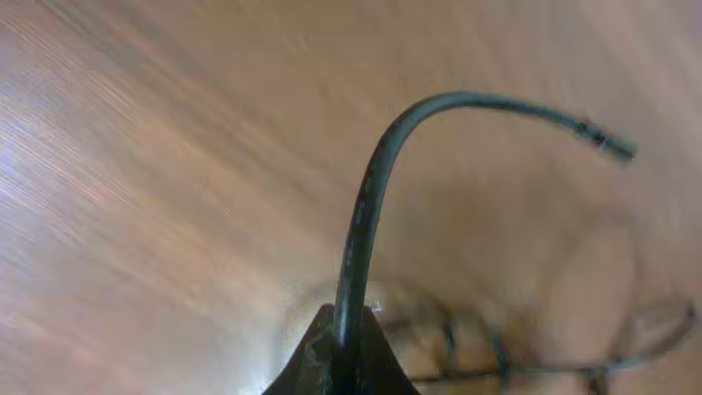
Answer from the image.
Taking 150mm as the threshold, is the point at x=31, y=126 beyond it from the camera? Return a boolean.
True
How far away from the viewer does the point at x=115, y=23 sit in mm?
Close to 217mm.
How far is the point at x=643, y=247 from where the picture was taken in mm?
The camera is 352mm from the point at x=643, y=247.
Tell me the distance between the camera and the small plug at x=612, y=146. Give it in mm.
Roughly 316mm.
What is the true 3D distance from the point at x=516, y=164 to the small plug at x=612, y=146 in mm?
About 98mm, straight-line.
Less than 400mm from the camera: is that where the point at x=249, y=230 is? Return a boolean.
True
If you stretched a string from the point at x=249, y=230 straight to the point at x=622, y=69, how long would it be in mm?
I'd say 343mm.
